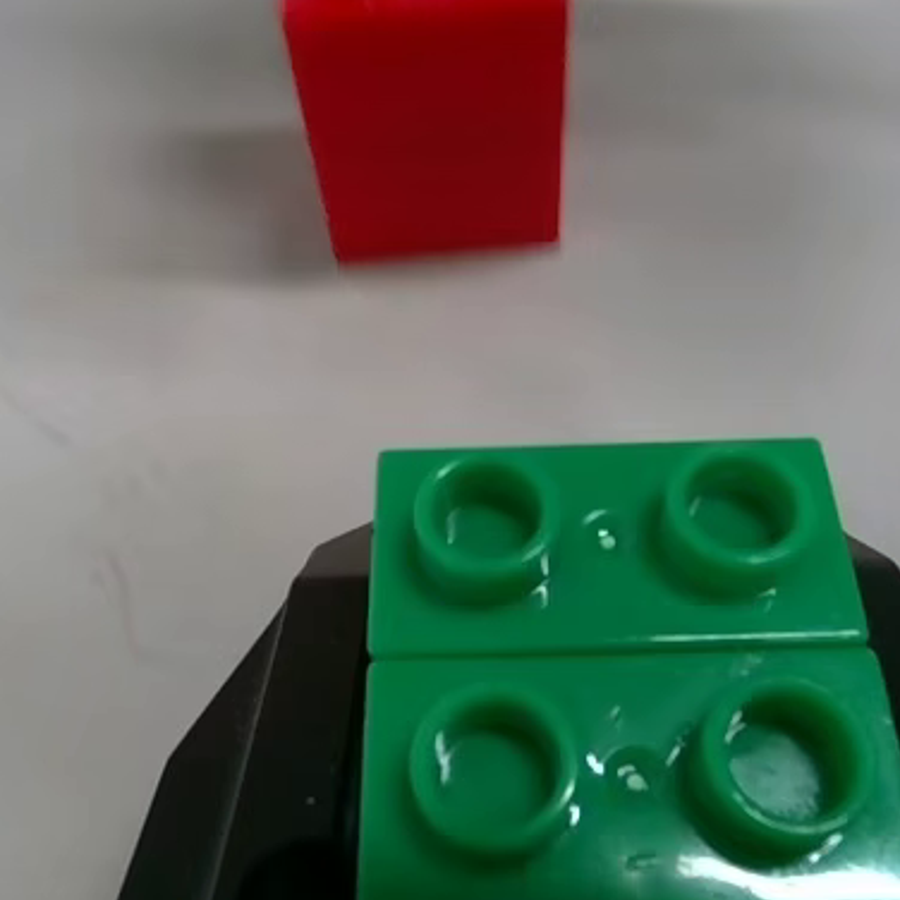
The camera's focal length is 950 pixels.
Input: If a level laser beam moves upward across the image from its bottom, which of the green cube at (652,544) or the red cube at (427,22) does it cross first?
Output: The green cube
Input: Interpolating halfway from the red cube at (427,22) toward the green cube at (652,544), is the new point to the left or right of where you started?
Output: Right
